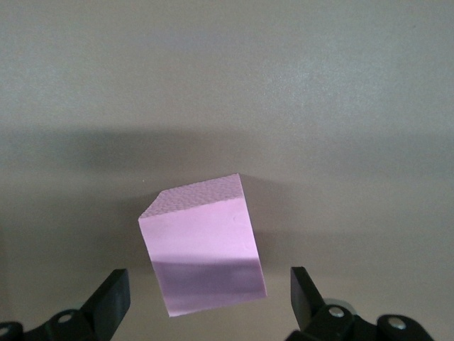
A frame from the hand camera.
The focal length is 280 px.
Is the pink block less than 0.7 inches from where the fingers end?
Answer:
no
